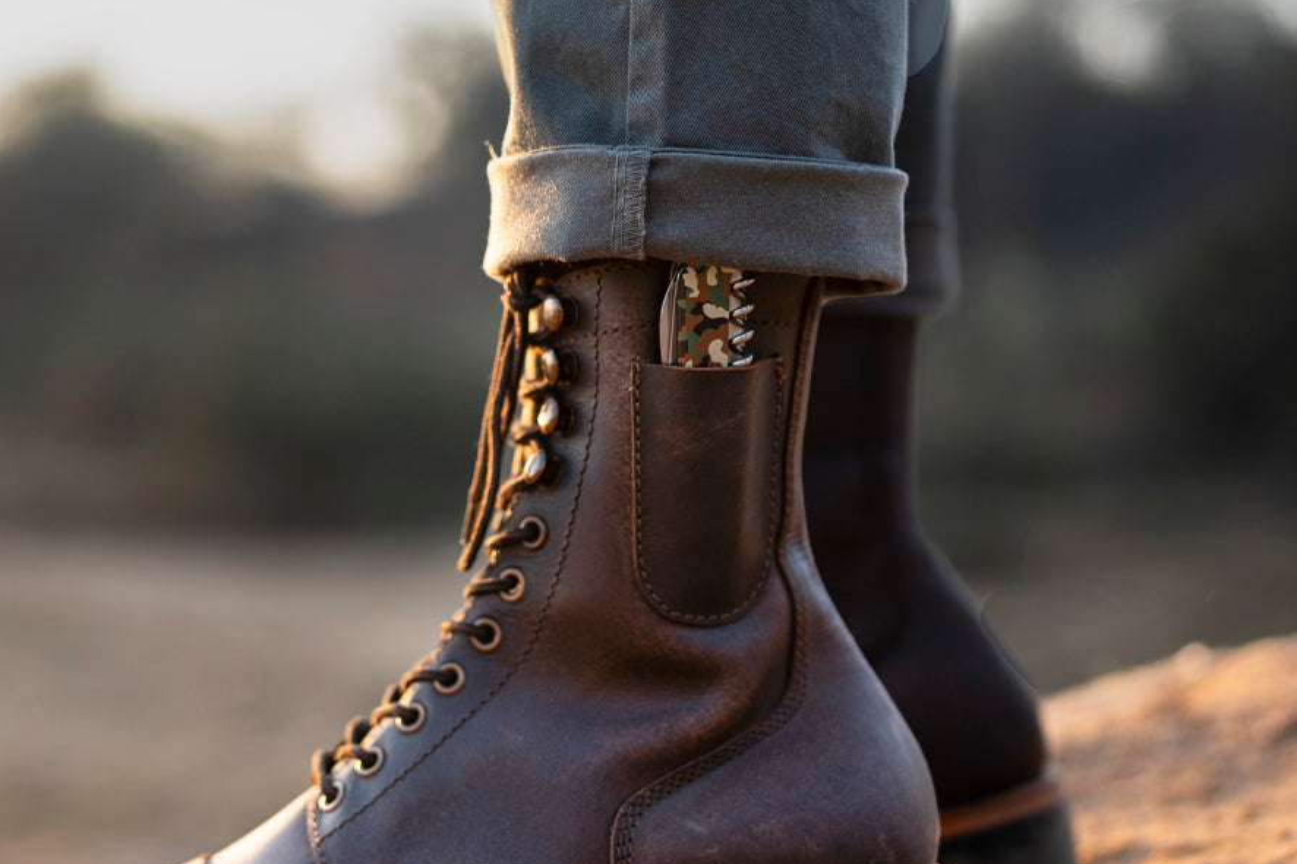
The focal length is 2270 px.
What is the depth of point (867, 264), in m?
0.681
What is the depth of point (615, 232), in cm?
66.7
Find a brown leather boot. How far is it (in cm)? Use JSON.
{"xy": [540, 778], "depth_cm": 70.7}
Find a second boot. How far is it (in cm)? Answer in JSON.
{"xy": [927, 620], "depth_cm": 87.0}
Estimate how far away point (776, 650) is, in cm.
71.7
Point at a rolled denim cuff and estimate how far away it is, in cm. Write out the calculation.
Position in the image: (700, 211)
Endpoints: (491, 199), (899, 224)
Size in pixels = √((899 - 491)² + (224 - 199)²) = 409 px
True size ≈ 12.0 cm
Depth = focal length × true size / size in pixels = 2270 × 12.0 / 409 = 66.6 cm
